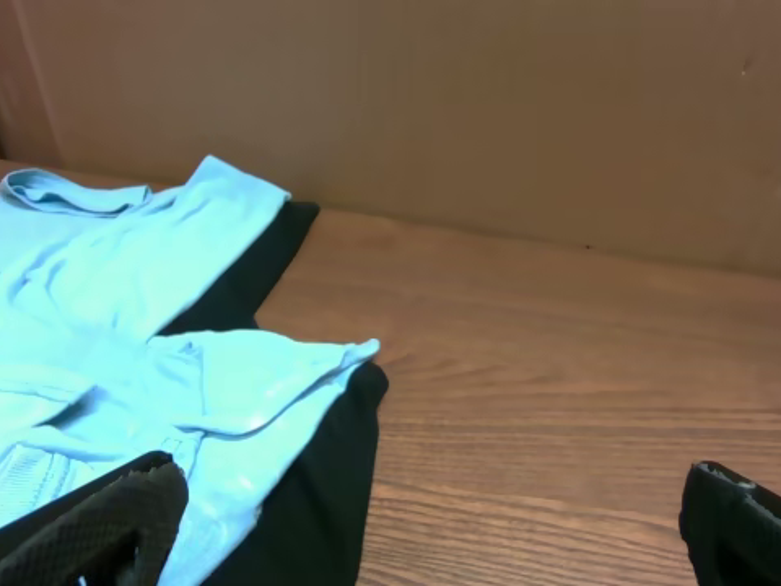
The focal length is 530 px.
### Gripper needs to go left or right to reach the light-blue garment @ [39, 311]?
Left.

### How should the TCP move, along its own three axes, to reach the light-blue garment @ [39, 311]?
Left by 26.8 centimeters, down by 9.4 centimeters, forward by 24.2 centimeters.

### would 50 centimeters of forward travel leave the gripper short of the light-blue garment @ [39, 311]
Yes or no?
No.

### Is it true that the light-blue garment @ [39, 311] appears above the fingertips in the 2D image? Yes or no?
Yes.

